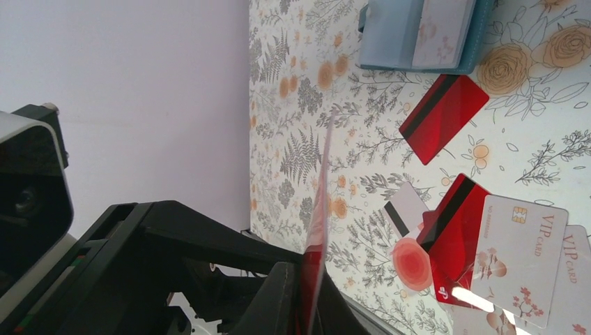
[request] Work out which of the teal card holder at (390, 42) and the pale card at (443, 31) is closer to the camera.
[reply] the pale card
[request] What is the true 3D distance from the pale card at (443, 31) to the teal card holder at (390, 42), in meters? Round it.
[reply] 0.06 m
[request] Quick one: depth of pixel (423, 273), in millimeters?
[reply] 302 mm
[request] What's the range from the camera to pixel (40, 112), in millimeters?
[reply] 83 mm
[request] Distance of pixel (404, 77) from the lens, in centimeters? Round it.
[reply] 32 cm
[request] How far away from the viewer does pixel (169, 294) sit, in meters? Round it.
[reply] 0.15 m
